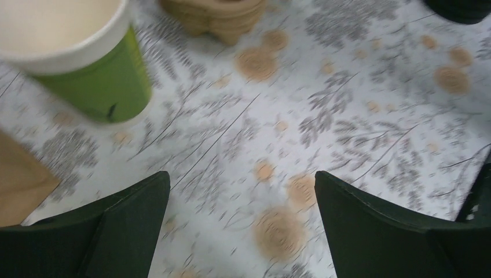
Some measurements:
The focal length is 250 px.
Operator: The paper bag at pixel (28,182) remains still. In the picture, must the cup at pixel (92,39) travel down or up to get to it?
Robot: Down.
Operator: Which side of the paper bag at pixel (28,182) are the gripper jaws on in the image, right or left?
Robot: Right.
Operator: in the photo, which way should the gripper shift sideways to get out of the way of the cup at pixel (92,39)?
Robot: Right.
